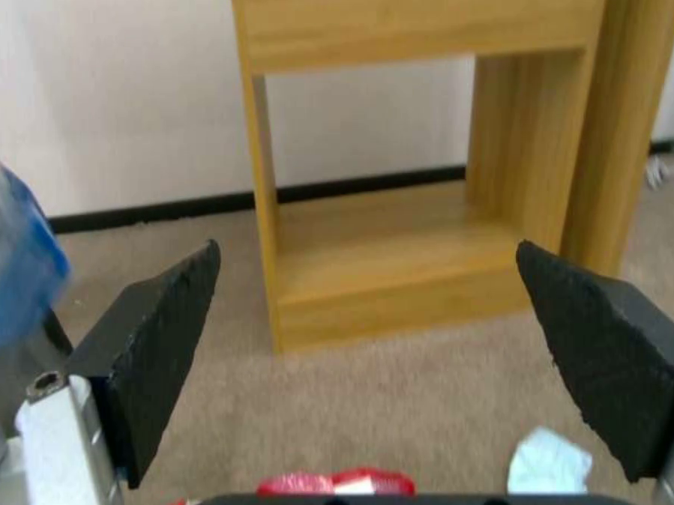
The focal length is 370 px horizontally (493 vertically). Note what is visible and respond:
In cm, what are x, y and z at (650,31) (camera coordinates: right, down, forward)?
(49.4, -26.1, 56.5)

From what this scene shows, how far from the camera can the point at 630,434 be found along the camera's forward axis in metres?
0.078

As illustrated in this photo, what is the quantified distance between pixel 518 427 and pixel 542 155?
0.407 m

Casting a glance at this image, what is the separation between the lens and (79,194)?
1207 millimetres

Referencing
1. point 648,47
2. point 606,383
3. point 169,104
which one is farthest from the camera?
point 169,104

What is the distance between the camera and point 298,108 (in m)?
1.200

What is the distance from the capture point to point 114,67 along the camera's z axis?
1082 mm

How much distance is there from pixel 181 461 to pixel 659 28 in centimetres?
89.1

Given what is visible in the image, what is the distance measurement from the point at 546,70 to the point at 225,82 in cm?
87.8

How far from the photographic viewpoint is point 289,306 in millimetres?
705

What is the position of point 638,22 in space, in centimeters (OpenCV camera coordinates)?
(48.6, -27.8, 57.8)

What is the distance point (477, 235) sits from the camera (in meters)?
0.836

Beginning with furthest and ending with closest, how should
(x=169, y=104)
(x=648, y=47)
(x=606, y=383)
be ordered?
(x=169, y=104)
(x=648, y=47)
(x=606, y=383)

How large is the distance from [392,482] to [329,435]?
124 mm

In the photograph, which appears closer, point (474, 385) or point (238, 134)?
point (474, 385)

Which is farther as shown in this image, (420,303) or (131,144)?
(131,144)

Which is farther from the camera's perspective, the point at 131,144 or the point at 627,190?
the point at 131,144

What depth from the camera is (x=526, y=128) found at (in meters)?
0.762

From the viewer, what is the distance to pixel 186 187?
1235 mm

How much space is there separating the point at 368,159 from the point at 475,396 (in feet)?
2.684

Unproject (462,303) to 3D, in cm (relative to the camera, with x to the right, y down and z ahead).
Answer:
(26.7, 8.2, 76.9)

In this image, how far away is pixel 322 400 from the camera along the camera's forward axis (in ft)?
2.070

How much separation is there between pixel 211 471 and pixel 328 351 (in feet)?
0.867
